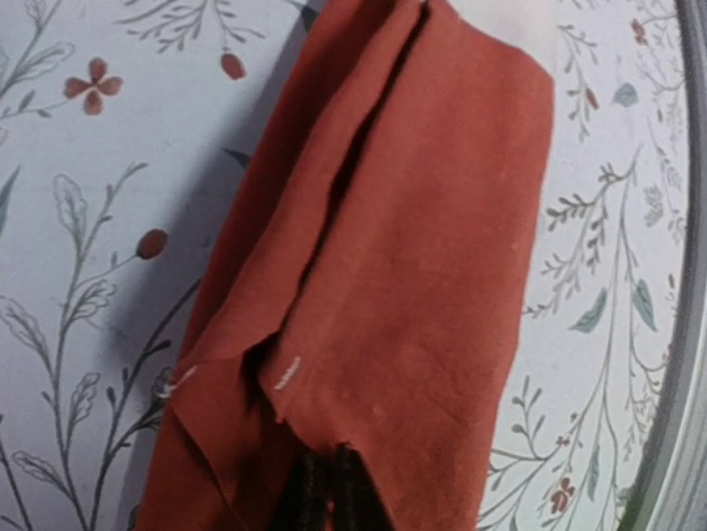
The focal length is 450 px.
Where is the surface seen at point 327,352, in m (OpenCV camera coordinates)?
(-0.006, 0.019, 0.097)

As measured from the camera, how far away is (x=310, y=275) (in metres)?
0.090

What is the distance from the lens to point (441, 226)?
105mm

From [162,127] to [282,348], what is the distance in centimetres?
5.9

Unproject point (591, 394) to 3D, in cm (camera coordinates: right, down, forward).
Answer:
(9.8, 5.3, 16.1)

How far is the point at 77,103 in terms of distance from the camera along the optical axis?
0.087 m

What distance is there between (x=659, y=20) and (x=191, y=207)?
29.3 cm

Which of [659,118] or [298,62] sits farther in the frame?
[659,118]

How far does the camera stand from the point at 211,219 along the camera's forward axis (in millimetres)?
102

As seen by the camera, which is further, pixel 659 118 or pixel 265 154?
pixel 659 118

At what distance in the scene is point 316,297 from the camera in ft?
0.298

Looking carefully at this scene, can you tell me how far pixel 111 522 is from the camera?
0.089 meters

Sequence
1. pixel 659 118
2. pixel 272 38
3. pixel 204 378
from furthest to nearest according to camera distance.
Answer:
pixel 659 118 > pixel 272 38 > pixel 204 378

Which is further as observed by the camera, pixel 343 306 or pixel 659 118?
pixel 659 118

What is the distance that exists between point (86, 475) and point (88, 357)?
31 millimetres

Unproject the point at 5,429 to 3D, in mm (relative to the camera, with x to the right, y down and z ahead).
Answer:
(-82, 41, 79)

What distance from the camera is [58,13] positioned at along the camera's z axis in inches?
3.28

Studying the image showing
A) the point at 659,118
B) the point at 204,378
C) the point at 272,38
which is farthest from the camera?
the point at 659,118

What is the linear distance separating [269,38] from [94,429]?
110mm

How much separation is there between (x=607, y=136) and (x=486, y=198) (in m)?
0.103

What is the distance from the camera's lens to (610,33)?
0.581 ft

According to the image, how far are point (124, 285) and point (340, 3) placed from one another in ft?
0.297

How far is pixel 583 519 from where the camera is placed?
0.539 feet
